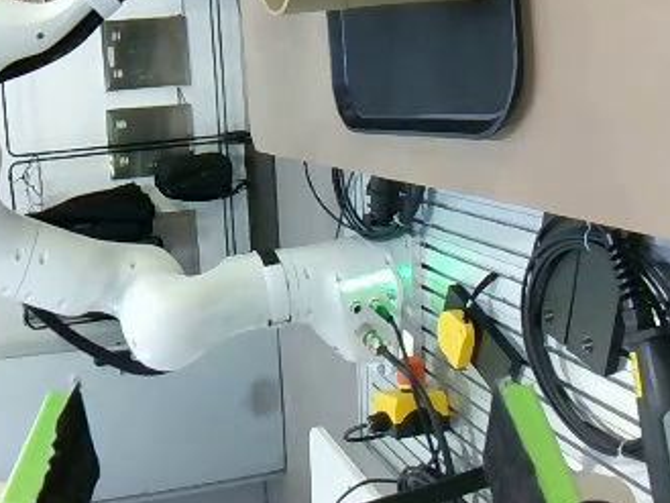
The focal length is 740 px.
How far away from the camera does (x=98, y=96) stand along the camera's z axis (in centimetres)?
411.8

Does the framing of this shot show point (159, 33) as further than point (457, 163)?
Yes

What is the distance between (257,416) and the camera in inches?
172.61

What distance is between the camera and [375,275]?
102.0 centimetres

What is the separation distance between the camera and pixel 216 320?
37.92 inches

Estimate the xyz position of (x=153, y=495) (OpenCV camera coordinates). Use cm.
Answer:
(-107.9, 150.5, 424.5)

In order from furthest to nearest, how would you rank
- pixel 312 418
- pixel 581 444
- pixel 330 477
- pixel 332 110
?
pixel 312 418 → pixel 330 477 → pixel 332 110 → pixel 581 444

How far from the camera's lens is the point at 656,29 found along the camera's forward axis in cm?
36.7

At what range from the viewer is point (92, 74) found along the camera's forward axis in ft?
13.413

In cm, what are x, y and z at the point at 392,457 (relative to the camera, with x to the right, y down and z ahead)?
(9.0, 31.5, 110.2)

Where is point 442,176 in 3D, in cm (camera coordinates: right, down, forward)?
(9.2, -6.3, 61.9)

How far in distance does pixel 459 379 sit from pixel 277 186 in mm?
3554

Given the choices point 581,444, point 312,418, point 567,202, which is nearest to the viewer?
point 567,202

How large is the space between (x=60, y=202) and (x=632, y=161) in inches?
162.40

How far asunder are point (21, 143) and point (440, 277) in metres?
3.674

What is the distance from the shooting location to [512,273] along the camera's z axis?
796 millimetres

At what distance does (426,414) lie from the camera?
94.2cm

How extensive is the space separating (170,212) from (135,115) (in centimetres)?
63.8

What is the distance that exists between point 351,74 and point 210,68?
3.849 metres

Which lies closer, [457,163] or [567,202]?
[567,202]

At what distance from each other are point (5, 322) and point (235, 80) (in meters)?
2.082

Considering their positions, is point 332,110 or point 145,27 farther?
point 145,27

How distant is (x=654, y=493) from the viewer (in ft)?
1.781
